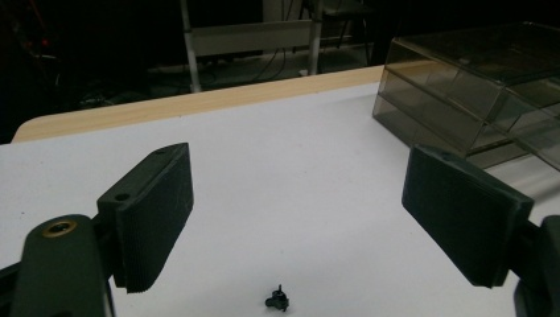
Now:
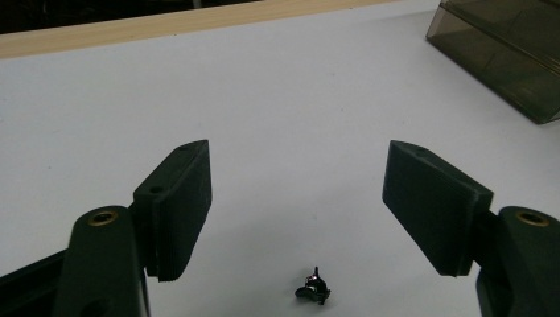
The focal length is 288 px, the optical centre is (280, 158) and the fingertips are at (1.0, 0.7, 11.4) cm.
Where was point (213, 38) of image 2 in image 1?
[208, 119]
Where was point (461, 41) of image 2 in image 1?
[396, 118]
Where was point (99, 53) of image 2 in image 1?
[121, 131]
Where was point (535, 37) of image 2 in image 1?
[437, 119]
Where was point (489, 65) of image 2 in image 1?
[415, 136]
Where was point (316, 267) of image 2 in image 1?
[280, 284]
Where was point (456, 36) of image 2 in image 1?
[391, 115]
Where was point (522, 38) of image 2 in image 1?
[430, 119]
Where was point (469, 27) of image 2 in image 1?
[398, 109]
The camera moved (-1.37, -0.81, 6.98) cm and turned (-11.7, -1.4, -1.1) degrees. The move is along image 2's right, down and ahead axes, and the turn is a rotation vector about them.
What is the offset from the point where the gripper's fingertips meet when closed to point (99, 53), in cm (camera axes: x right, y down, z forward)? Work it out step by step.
Match in image 1: (121, 131)
Lens distortion: small
Without the rotation = (121, 131) rotated by (11.7, 1.4, 1.1) degrees = (125, 67)
Shift in x = 125 − 99 = 26 px
Pixels from centre = 125 − 280 = -155 px
Depth = (focal length × move right − pixels from centre × move ahead) / shift = (288 × (-1.37) − (-155) × 6.98) / 26 = (-394.56 − (-1081.9)) / 26 = 687.34 / 26 = 26.4 cm
Right of the camera ≈ -16.8 cm
Down from the camera ≈ -9.7 cm
Offset = (right, down, depth) − fingertips = (-16.8, -9.7, 26.4) − (1.0, 0.7, 11.4) = (-17.8, -10.4, 15.0) cm
Would the fingertips close on that exact spot? no
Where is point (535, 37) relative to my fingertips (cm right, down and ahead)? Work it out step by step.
Match in image 1: (437, 119)
Lens distortion: small
Without the rotation = (437, 119) rotated by (11.7, 1.4, 1.1) degrees = (456, 59)
Shift in x = 456 − 535 = -79 px
Pixels from centre = 456 − 280 = 176 px
Depth = (focal length × move right − pixels from centre × move ahead) / shift = (288 × (-1.37) − 176 × 6.98) / (-79) = (-394.56 − 1228.48) / (-79) = -1623.04 / (-79) = 20.5 cm
Right of the camera ≈ 18.4 cm
Down from the camera ≈ -8.7 cm
Offset = (right, down, depth) − fingertips = (18.4, -8.7, 20.5) − (1.0, 0.7, 11.4) = (17.4, -9.4, 9.1) cm
Would the fingertips close on that exact spot? no
